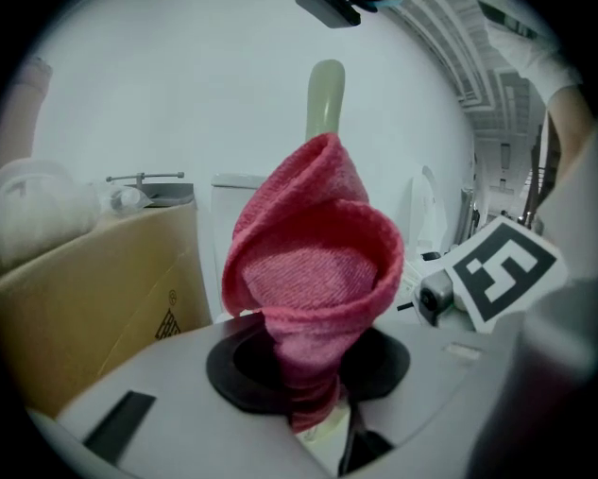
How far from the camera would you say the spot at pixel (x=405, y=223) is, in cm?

70.4 centimeters

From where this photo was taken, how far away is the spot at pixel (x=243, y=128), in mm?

394 millimeters

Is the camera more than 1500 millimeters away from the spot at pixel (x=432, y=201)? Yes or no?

no

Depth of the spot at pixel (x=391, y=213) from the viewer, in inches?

26.4 inches

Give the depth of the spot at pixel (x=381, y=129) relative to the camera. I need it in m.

0.533 meters

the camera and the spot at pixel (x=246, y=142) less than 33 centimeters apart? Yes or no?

no

